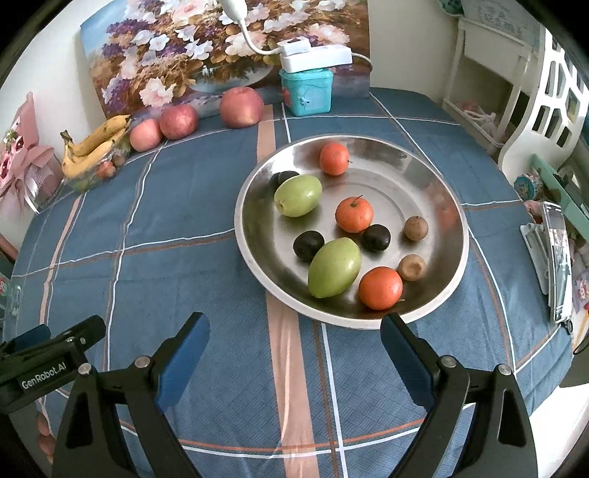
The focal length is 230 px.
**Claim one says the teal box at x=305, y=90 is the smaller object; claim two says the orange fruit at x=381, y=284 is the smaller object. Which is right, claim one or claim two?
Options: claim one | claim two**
claim two

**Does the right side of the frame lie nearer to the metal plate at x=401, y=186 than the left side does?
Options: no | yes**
yes

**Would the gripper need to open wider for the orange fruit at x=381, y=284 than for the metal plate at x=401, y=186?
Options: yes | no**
no

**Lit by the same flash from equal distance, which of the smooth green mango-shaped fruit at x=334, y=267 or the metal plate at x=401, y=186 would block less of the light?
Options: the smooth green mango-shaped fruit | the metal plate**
the smooth green mango-shaped fruit

